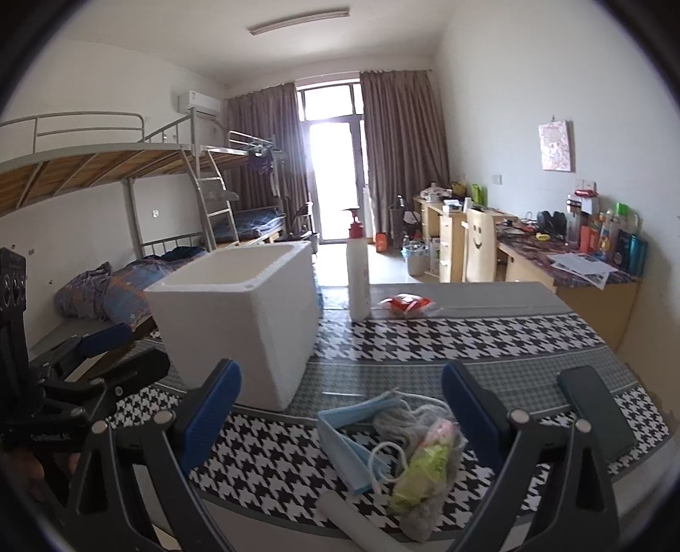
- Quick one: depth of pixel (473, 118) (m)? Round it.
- approximately 2.02 m
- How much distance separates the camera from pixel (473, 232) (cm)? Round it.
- approximately 117 cm
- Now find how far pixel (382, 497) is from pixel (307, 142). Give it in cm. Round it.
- approximately 416 cm
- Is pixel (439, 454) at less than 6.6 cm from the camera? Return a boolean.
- false
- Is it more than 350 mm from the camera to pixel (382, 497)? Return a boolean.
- false
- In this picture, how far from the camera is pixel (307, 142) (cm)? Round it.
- approximately 352 cm
